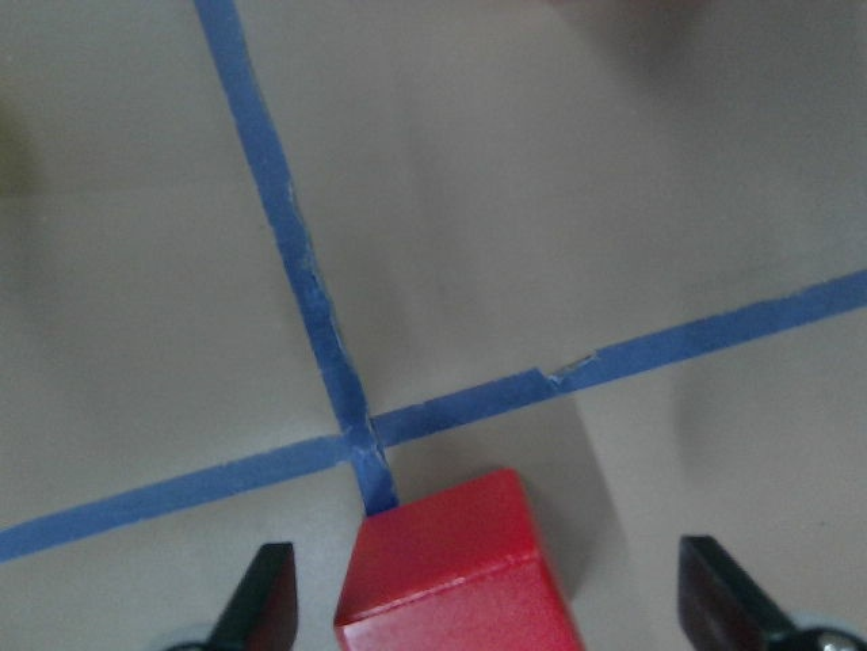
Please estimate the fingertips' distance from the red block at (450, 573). ~24 millimetres
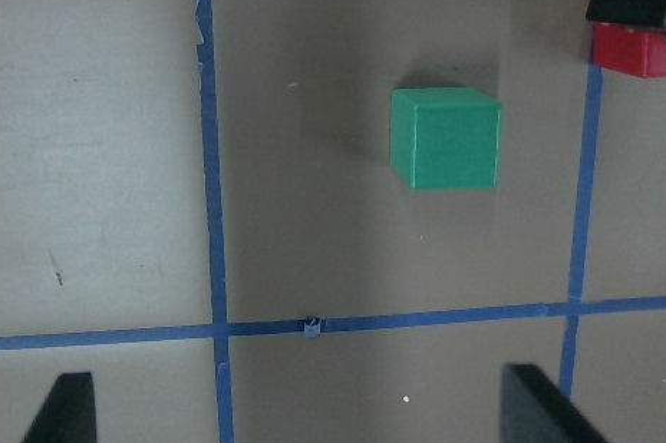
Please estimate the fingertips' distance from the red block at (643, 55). ~306 millimetres
